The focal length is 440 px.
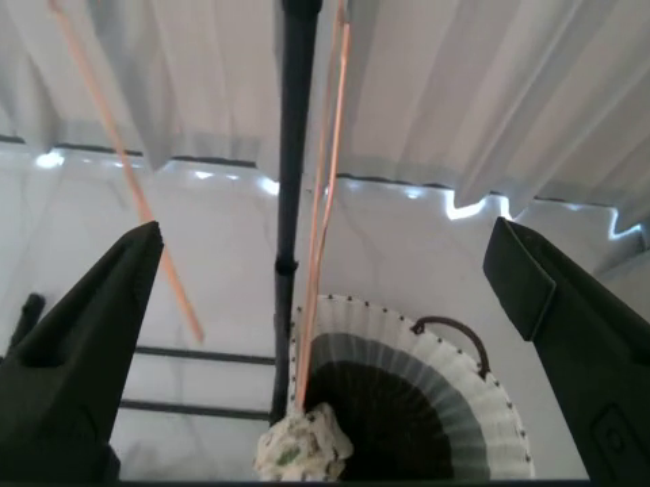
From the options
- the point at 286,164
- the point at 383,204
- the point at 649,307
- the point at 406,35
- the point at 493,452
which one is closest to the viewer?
the point at 286,164

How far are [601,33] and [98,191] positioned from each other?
144.8cm

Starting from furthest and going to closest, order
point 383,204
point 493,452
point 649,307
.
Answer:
1. point 383,204
2. point 649,307
3. point 493,452

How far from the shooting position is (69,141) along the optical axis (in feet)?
4.679

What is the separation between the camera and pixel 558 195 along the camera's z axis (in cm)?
154.5

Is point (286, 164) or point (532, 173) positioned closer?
point (286, 164)

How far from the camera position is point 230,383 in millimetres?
1153

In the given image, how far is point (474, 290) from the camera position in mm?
1382

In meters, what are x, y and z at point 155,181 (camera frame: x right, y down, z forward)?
(-0.572, -0.207, 1.427)

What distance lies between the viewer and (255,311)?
49.59 inches

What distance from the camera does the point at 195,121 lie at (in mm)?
1373

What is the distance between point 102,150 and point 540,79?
133.6 cm

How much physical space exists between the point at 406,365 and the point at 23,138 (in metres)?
1.390

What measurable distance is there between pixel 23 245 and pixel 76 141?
39.6 cm

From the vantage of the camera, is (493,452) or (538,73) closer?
(493,452)

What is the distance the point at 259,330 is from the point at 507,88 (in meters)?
0.912

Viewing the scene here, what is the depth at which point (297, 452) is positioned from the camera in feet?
2.053

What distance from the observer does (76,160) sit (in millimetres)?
1427

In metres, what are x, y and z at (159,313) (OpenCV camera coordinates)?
(-0.477, 0.200, 1.218)

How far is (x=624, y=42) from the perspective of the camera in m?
1.018

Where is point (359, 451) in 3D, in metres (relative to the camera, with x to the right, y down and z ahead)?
(0.080, 0.494, 1.040)

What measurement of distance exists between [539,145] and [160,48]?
1.108 m

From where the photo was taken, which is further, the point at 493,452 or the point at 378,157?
the point at 378,157
